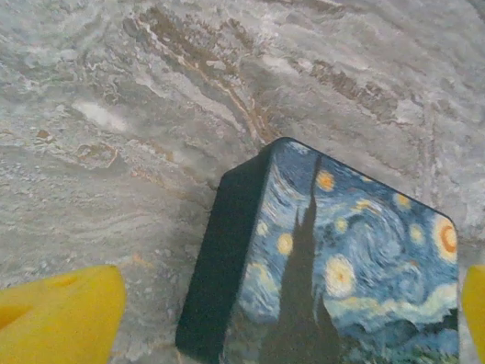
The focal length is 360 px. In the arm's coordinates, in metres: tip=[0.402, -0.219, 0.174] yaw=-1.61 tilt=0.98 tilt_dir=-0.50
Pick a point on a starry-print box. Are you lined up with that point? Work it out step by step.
Starry-print box: at (326, 271)
Going straight down, the gripper lands at: (146, 292)
Gap right in the picture ≈ 0.078 m
Gap up in the picture ≈ 0.011 m
Picture right, in the arm's axes = (cos(yaw), sin(yaw)) = (cos(-1.61), sin(-1.61)) = (-0.039, -0.999)
Picture up, in the arm's axes = (-sin(yaw), cos(yaw)) = (0.999, -0.039)
Move = gap right × picture right + gap up × picture up = 0.078 × (-0.039, -0.999) + 0.011 × (0.999, -0.039) = (0.008, -0.078) m
Goal = tip + move = (0.402, -0.219) + (0.008, -0.078) = (0.410, -0.297) m
Distance to move = √(0.008² + (-0.078)²) = 0.078 m
Lined up (within 0.02 m)? 0.078 ≥ 0.02, so no
